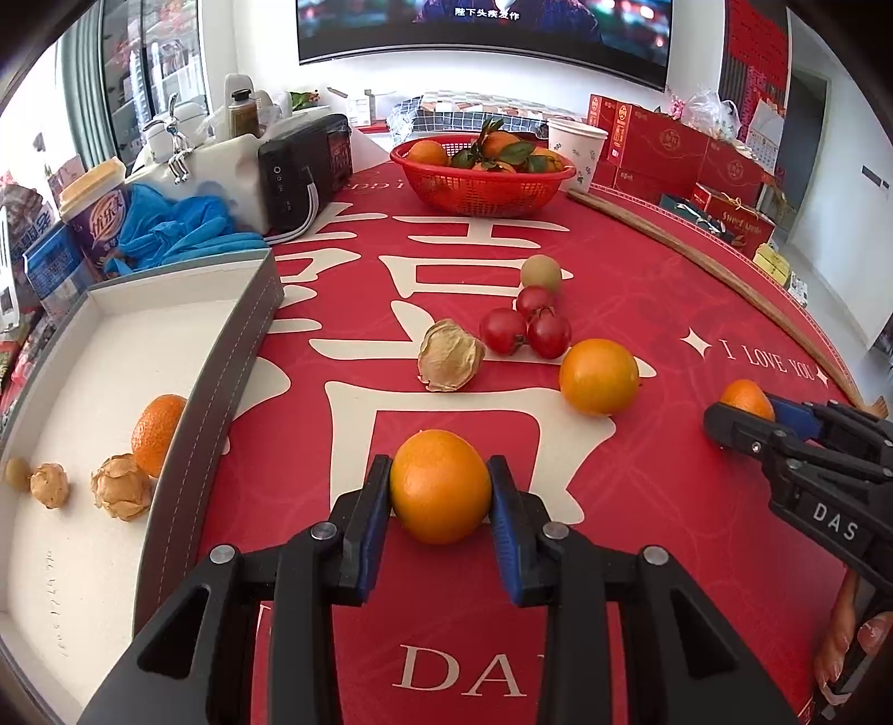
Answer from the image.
Would an on-camera flash light the paper cup less strongly than the orange at pixel x=438, y=477?
Options: no | yes
yes
Reading the photo as a north-up map, which of the orange at pixel x=438, y=477 or the paper cup would you reach first when walking in from its northern edge?
Options: the orange | the paper cup
the paper cup
Reading across the image the way English is read, which one comes earlier, the orange at pixel x=438, y=477 or the paper cup?
Options: the orange | the paper cup
the orange
With y pointing up, when moving the mouse from the paper cup to the orange at pixel x=438, y=477, is the vertical offset negative or positive?
Options: negative | positive
negative
If the paper cup and the orange at pixel x=438, y=477 traded places, would the paper cup then be on the right or left of the orange at pixel x=438, y=477 in the photo?
Options: right | left
left
